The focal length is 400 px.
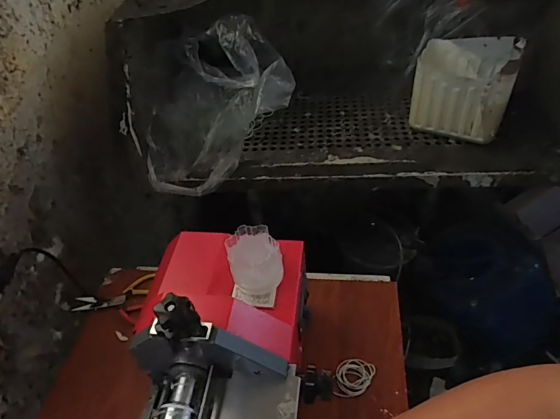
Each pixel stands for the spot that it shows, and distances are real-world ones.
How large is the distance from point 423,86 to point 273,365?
680 millimetres

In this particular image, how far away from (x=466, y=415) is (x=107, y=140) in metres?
1.014

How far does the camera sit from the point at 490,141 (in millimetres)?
884

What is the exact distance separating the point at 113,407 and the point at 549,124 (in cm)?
105.8

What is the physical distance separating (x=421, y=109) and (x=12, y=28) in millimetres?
850

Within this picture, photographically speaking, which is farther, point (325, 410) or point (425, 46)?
point (425, 46)

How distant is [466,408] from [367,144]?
0.711 m

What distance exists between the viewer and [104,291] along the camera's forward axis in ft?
2.804

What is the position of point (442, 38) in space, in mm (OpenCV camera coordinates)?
(366, -384, 907)

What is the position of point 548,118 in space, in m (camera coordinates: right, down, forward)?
(0.604, -0.206, 0.909)

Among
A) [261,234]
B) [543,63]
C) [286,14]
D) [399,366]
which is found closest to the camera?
[261,234]

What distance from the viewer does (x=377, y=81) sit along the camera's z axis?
1071 mm

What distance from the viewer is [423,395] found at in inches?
50.13

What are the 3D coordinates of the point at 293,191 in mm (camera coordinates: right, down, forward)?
(48, -67, 1471)

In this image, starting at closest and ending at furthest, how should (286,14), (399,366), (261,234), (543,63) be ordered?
1. (261,234)
2. (399,366)
3. (543,63)
4. (286,14)

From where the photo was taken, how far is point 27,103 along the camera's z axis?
801 mm

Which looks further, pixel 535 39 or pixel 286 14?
pixel 286 14

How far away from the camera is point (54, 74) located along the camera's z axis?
881 millimetres

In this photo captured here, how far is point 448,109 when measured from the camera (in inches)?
35.16

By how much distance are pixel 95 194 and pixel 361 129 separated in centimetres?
69.6

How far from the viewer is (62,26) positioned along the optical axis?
90.3 centimetres

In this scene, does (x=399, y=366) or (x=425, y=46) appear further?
(x=425, y=46)

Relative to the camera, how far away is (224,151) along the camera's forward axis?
946 mm
